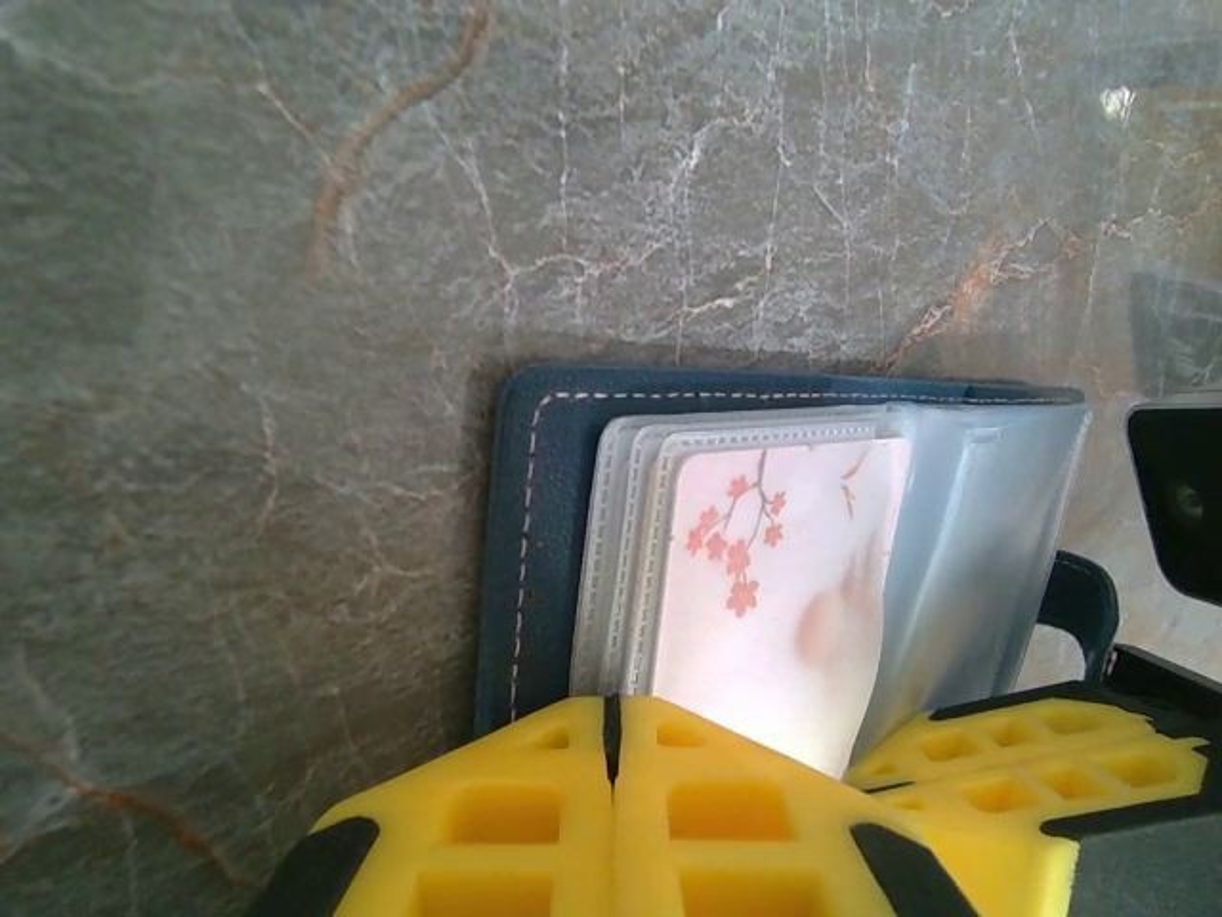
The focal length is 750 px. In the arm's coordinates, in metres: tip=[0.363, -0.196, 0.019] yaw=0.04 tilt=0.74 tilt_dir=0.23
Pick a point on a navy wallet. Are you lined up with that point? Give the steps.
Navy wallet: pixel (554, 415)
Spot straight below the gripper: (567, 706)
Gap right in the image ≈ -0.002 m
Gap up in the image ≈ 0.041 m
Image right, in the arm's axes = (cos(yaw), sin(yaw)) = (cos(0.04), sin(0.04)) = (0.999, 0.040)
Image up, in the arm's axes = (-sin(yaw), cos(yaw)) = (-0.040, 0.999)
Move = gap right × image right + gap up × image up = -0.002 × (0.999, 0.040) + 0.041 × (-0.040, 0.999) = (-0.004, 0.041) m
Goal = tip + move = (0.363, -0.196) + (-0.004, 0.041) = (0.359, -0.155) m
Length of the move = √((-0.004)² + 0.041²) = 0.041 m
Lined up (within 0.02 m)? 0.041 ≥ 0.02, so no
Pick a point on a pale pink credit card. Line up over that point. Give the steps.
Pale pink credit card: pixel (783, 530)
Spot straight below the gripper: (567, 706)
Gap right in the image ≈ 0.029 m
Gap up in the image ≈ 0.021 m
Image right, in the arm's axes = (cos(yaw), sin(yaw)) = (cos(0.04), sin(0.04)) = (0.999, 0.040)
Image up, in the arm's axes = (-sin(yaw), cos(yaw)) = (-0.040, 0.999)
Move = gap right × image right + gap up × image up = 0.029 × (0.999, 0.040) + 0.021 × (-0.040, 0.999) = (0.028, 0.022) m
Goal = tip + move = (0.363, -0.196) + (0.028, 0.022) = (0.391, -0.174) m
Length of the move = √(0.028² + 0.022²) = 0.036 m
Lined up before the move (within 0.02 m)? 0.036 ≥ 0.02, so no
